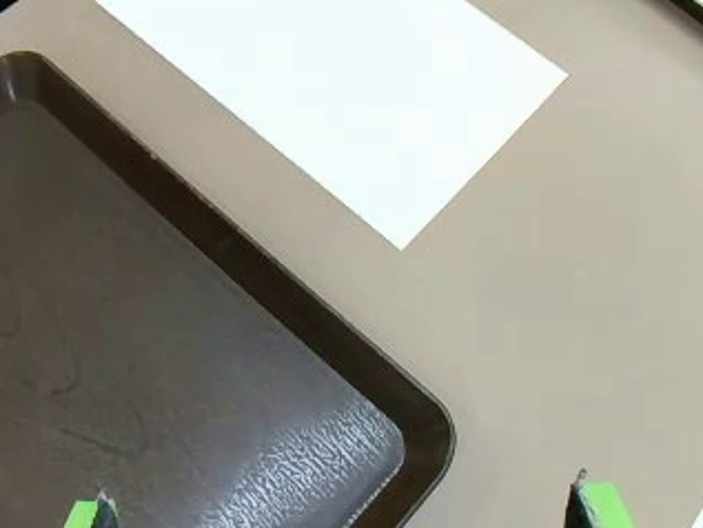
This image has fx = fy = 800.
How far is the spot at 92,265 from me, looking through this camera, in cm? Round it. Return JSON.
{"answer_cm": 47}
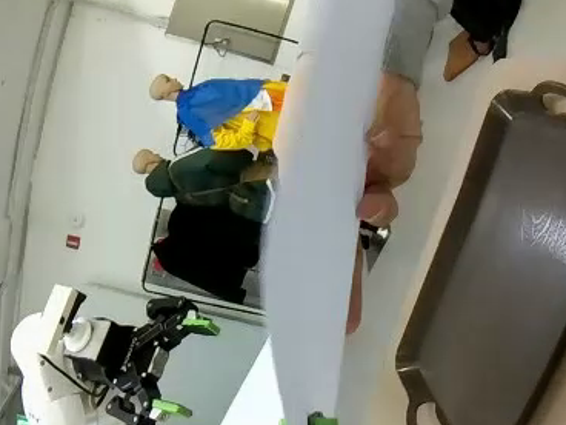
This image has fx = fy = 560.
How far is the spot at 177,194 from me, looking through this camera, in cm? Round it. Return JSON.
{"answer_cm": 350}
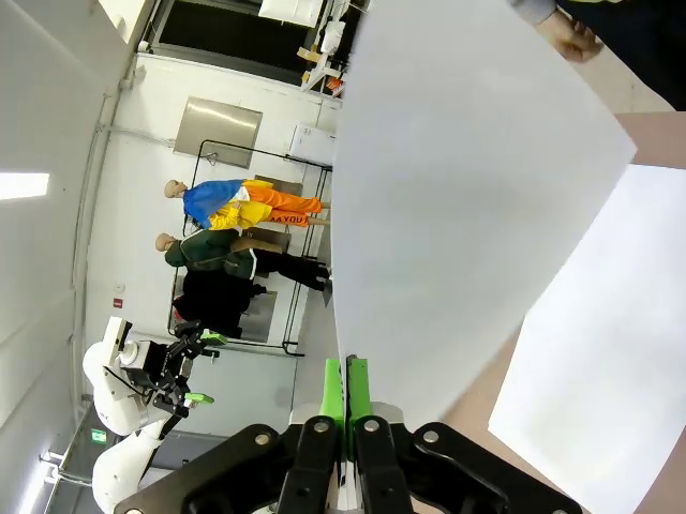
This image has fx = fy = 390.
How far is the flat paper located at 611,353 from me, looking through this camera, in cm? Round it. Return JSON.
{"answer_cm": 28}
